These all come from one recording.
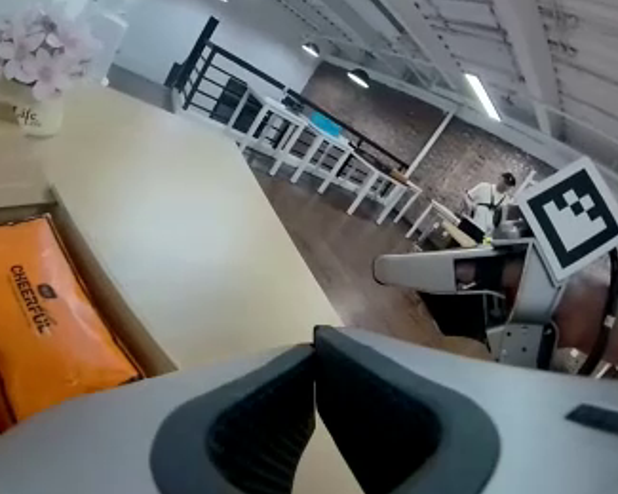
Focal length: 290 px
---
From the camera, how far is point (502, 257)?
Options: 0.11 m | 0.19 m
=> 0.19 m
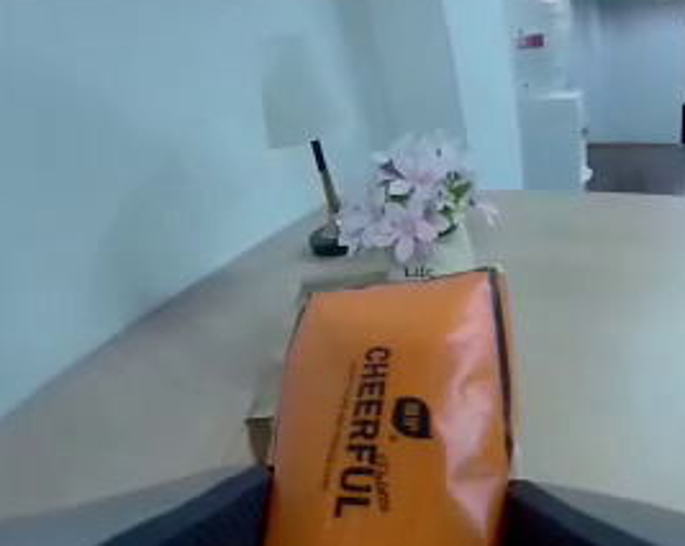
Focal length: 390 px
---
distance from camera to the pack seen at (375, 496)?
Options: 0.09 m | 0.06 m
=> 0.09 m
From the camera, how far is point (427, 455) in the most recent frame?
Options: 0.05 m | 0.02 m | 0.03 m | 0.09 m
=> 0.09 m
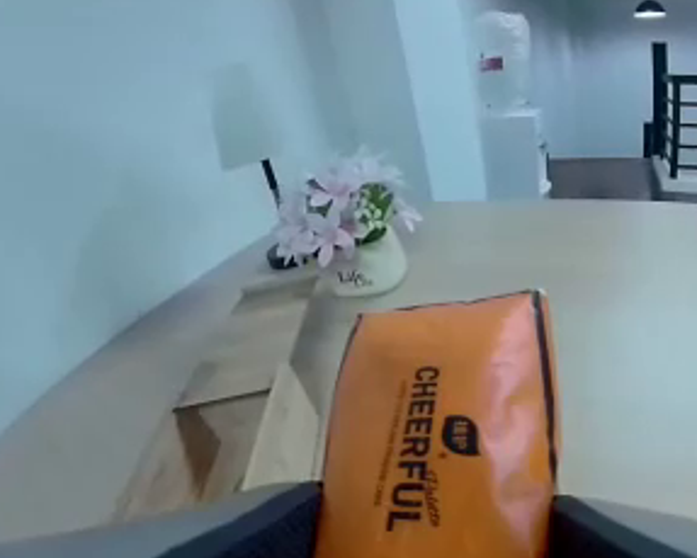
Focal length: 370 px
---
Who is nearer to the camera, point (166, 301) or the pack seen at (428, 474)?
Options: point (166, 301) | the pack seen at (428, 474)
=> the pack seen at (428, 474)
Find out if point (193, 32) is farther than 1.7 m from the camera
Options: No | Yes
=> No
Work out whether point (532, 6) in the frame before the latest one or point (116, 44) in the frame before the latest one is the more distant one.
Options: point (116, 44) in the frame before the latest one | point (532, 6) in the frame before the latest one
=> point (532, 6) in the frame before the latest one
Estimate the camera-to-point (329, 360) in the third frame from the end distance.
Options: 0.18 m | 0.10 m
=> 0.10 m
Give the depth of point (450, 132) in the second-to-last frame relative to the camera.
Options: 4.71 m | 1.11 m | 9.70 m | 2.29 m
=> 1.11 m
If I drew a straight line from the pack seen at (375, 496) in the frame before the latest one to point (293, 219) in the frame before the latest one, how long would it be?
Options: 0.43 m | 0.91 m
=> 0.91 m
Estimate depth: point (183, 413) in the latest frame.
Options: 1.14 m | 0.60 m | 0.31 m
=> 0.31 m
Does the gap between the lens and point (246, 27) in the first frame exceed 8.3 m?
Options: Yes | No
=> No
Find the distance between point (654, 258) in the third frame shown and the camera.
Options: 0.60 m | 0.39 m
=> 0.39 m
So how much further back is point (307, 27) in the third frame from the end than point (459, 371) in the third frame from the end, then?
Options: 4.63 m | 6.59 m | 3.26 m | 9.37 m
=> 4.63 m
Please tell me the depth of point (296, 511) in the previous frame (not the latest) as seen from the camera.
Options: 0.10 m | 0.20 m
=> 0.10 m
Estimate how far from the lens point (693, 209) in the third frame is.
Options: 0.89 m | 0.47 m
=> 0.47 m
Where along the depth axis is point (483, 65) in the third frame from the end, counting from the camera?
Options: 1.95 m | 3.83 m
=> 3.83 m
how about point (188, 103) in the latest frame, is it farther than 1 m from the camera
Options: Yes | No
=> No
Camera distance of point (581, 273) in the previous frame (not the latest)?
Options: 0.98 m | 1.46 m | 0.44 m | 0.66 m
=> 0.44 m
